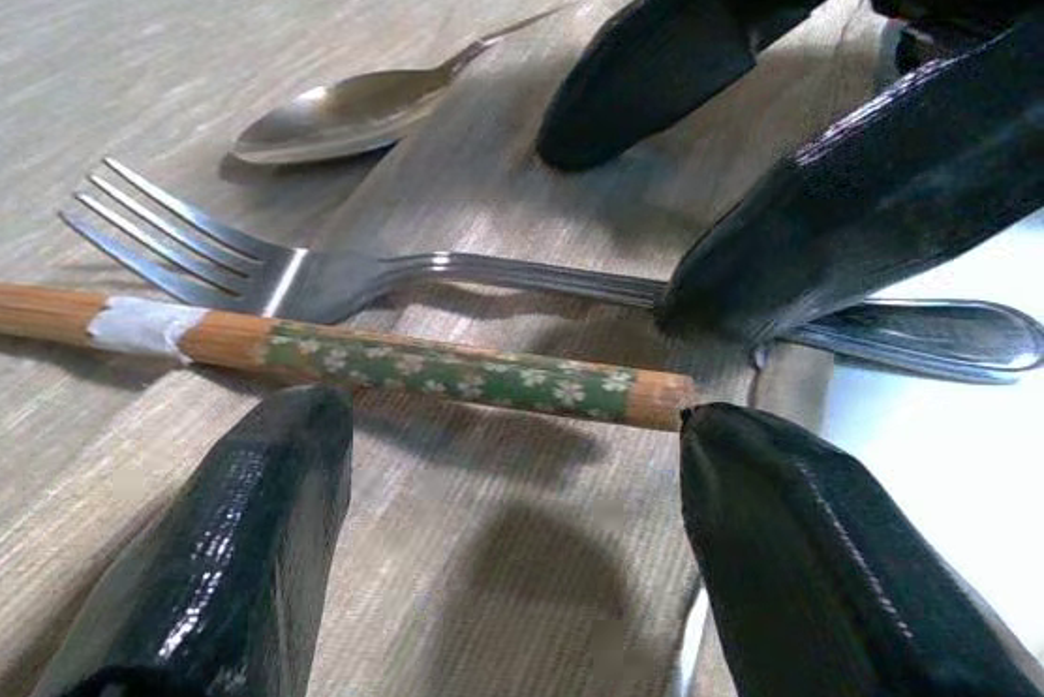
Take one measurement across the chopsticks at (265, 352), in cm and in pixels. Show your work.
Physical size ≈ 1.1 cm
Opposite edges: (261, 379), (270, 319)
Size in pixels = √((270 − 261)² + (379 − 319)²) = 61 px
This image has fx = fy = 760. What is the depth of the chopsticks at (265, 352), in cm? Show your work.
Distance from the camera = focal length × physical size ÷ size in pixels = 760 × 1.1 ÷ 61 = 13.7 cm
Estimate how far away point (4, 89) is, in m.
0.266
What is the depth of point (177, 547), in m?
0.065
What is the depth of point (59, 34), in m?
0.294
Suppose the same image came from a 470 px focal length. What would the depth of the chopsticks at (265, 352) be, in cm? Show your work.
Distance from the camera = focal length × physical size ÷ size in pixels = 470 × 1.1 ÷ 61 = 8.5 cm
